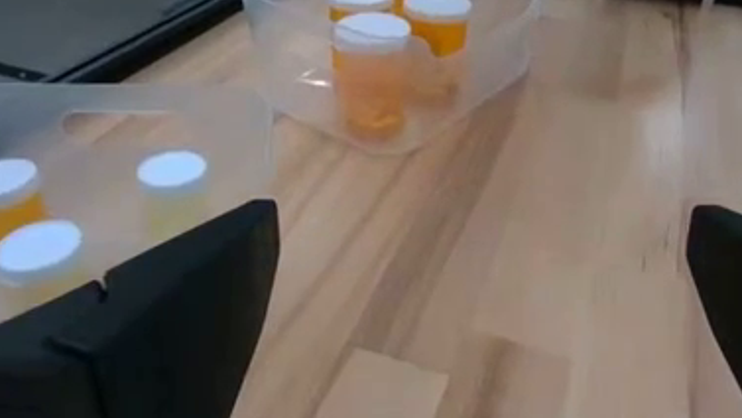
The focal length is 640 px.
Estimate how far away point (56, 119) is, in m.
0.282
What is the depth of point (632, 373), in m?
0.265
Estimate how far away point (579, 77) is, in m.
0.507
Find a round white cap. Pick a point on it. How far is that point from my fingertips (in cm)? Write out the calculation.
Where the fingertips would meet: at (498, 240), depth: about 11.0 cm
Round white cap: at (170, 170), depth: about 25.8 cm
Forward = object depth - fingertip depth = 25.8 - 11.0 = 14.8 cm
Right of the fingertips: about -12.0 cm
Down from the fingertips: about -0.2 cm
Total distance = sqrt(forward^2 + right^2 + down^2) = sqrt(14.8^2 + (-12.0)^2 + (-0.2)^2) = 19.1 cm
